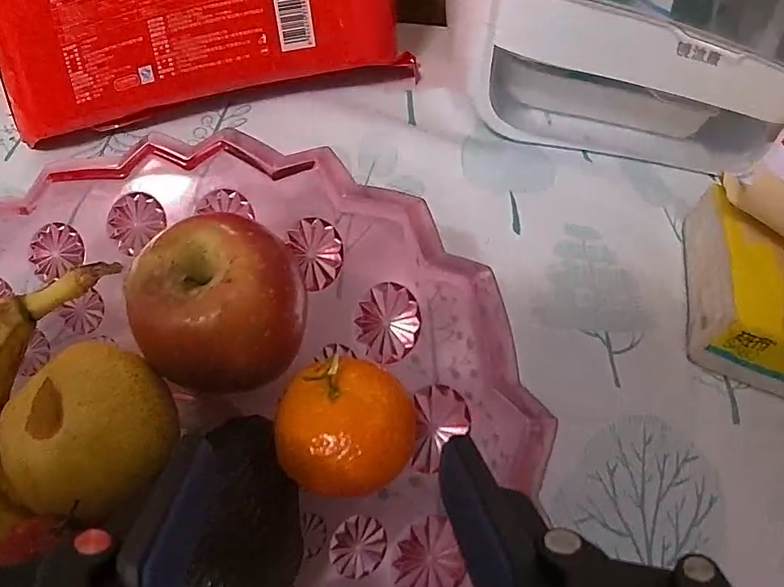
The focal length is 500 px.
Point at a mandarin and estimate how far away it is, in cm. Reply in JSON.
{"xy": [343, 425], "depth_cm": 13.9}
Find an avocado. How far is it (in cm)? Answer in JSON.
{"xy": [242, 535], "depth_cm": 13.1}
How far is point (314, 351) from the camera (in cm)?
19.7
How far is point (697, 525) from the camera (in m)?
0.163
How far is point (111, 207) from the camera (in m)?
0.210
